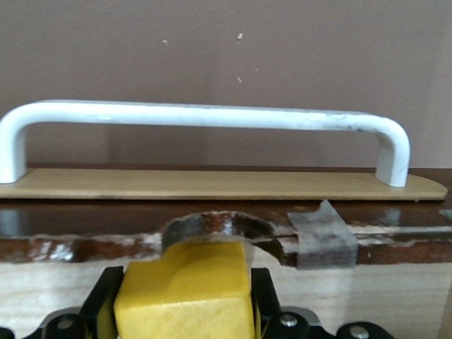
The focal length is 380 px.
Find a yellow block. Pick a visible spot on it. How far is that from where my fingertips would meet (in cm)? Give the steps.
Where the fingertips would meet: pixel (186, 285), depth ≈ 16.4 cm
Yellow block: pixel (184, 317), depth ≈ 13.2 cm
Ahead = object depth - fingertip depth = 13.2 - 16.4 = -3.2 cm
Right of the fingertips ≈ 0.1 cm
Down from the fingertips ≈ 0.0 cm
Total distance = √(ahead² + right² + down²) = √((-3.2)² + 0.1² + 0.0²) = 3.2 cm
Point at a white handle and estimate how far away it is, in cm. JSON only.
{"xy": [8, 141], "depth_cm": 13.5}
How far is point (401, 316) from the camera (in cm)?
21.7
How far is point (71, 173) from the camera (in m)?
0.15
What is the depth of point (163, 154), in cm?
28.6
